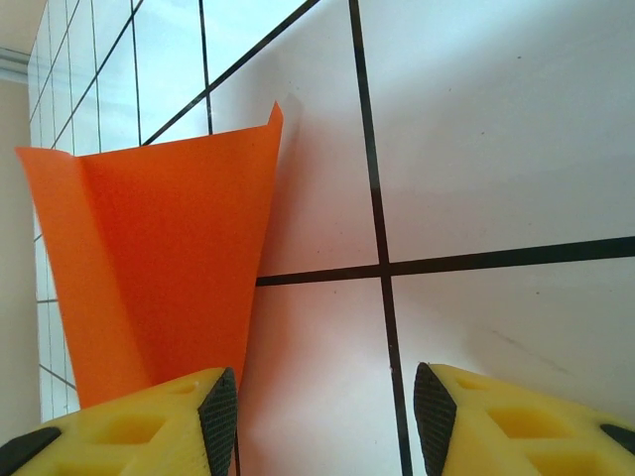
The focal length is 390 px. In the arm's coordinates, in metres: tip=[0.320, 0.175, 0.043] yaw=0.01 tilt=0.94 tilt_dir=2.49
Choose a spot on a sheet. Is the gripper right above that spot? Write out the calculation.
Sheet: pixel (159, 268)
Going straight down, the gripper lands at: (408, 361)
Offset right in the picture ~ -0.093 m
Offset up in the picture ~ 0.029 m
Picture right, in the arm's axes = (cos(yaw), sin(yaw)) = (cos(0.01), sin(0.01)) = (1.000, 0.010)
Picture up, in the arm's axes = (-sin(yaw), cos(yaw)) = (-0.010, 1.000)
Move = offset right * picture right + offset up * picture up = -0.093 * (1.000, 0.010) + 0.029 * (-0.010, 1.000) = (-0.093, 0.028) m
New position = tip + move = (0.320, 0.175) + (-0.093, 0.028) = (0.227, 0.203) m
Length of the move = sqrt((-0.093)**2 + 0.028**2) = 0.097 m
Lined up (within 0.02 m)? 0.097 >= 0.02, so no
